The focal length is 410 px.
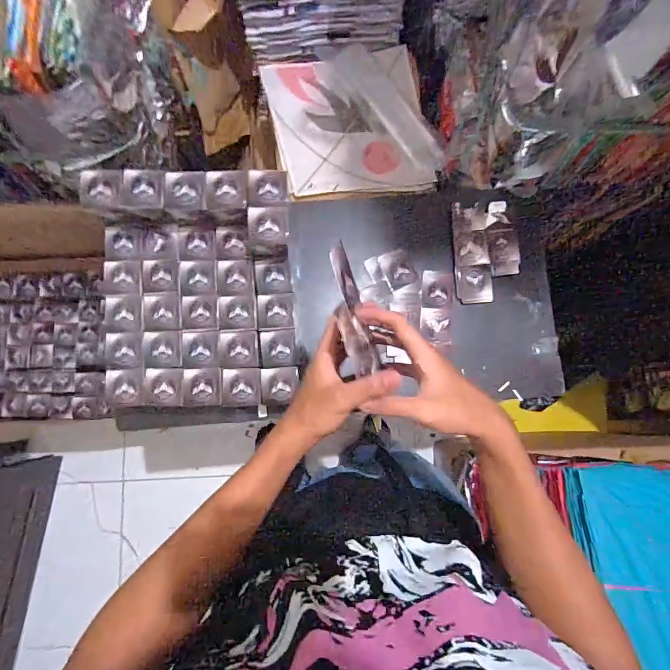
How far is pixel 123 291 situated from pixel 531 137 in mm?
718

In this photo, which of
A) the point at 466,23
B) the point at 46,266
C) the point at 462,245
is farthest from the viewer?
the point at 46,266

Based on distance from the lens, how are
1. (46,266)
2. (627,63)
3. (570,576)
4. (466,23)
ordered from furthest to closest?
(46,266), (466,23), (627,63), (570,576)

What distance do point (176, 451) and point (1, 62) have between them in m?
1.203

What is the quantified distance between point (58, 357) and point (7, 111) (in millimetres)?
738

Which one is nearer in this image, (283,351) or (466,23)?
(283,351)

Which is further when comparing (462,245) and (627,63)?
(462,245)

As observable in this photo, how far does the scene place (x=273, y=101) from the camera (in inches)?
36.25

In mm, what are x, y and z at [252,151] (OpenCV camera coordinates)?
(-242, -540, 1212)

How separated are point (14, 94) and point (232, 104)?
784 millimetres

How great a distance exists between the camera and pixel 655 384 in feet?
4.180

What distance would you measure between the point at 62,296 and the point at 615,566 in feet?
4.286

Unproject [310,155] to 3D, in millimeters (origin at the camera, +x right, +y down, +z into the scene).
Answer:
(-53, -397, 911)

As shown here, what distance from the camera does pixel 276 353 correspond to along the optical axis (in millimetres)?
666

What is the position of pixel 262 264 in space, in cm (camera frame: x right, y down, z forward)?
(-12.0, -11.6, 68.0)

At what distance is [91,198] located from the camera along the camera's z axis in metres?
0.627

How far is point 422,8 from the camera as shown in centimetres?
91.1

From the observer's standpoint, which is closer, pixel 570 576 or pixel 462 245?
pixel 570 576

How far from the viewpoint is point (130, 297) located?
2.189 ft

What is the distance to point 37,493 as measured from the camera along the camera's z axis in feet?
4.293

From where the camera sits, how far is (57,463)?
1355 millimetres

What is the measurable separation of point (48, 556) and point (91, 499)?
0.692ft

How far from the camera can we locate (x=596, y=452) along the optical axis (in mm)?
1310
